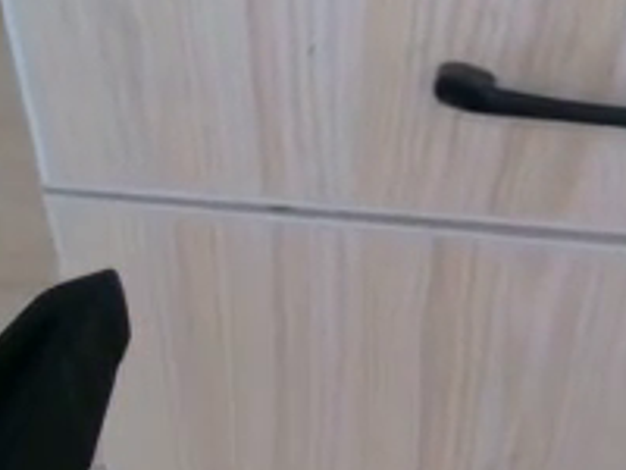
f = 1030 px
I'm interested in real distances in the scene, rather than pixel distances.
The distance of pixel x=424, y=98 from pixel x=280, y=380 is about 167 mm.
Seen from the camera, of pixel x=424, y=98 and pixel x=361, y=408 the further one is pixel x=361, y=408.
Depth-wise, of pixel x=345, y=64 and pixel x=280, y=380, the nearer is pixel x=345, y=64.
Along the camera's viewing axis, pixel x=461, y=230 is 431 mm out.
Pixel x=461, y=230 and pixel x=361, y=408 are 118 mm apart.
The camera depth at pixel x=308, y=14 is 386 mm.
The actual distance between pixel x=345, y=64 and pixel x=308, y=14 is close to 23 mm.
